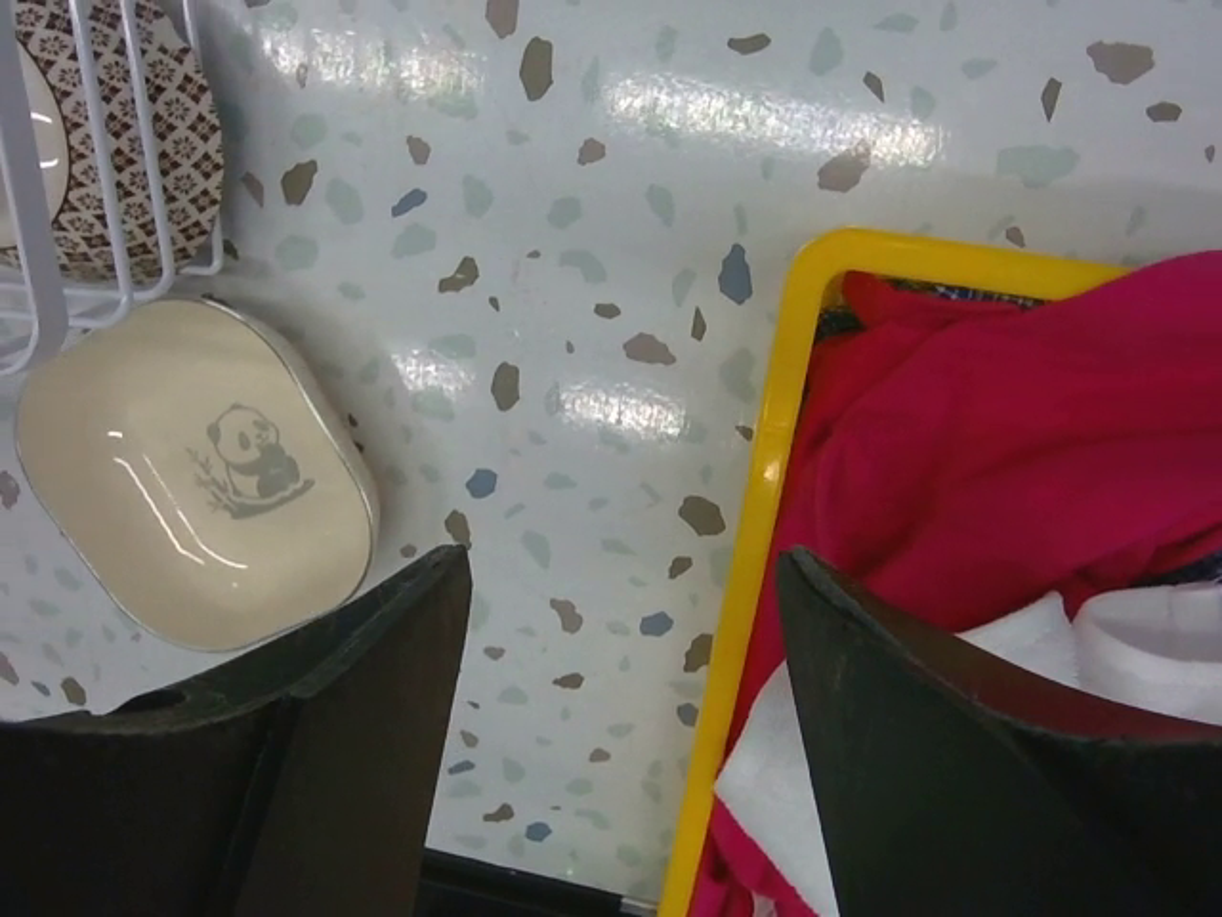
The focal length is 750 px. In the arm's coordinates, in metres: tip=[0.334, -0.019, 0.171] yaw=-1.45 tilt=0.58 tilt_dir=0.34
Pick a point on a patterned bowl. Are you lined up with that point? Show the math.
Patterned bowl: pixel (184, 113)
Spot straight below the gripper: (681, 392)
Offset right in the picture ≈ -0.171 m
Offset up in the picture ≈ 0.101 m
Picture right, in the arm's axes = (cos(yaw), sin(yaw)) = (cos(-1.45), sin(-1.45)) = (0.121, -0.993)
Picture up, in the arm's axes = (-sin(yaw), cos(yaw)) = (0.993, 0.121)
Move = offset right * picture right + offset up * picture up = -0.171 * (0.121, -0.993) + 0.101 * (0.993, 0.121) = (0.080, 0.182) m
New position = tip + move = (0.334, -0.019) + (0.080, 0.182) = (0.414, 0.163) m
Distance to move = sqrt(0.080^2 + 0.182^2) = 0.199 m
Lined up (within 0.02 m)? 0.199 >= 0.02, so no
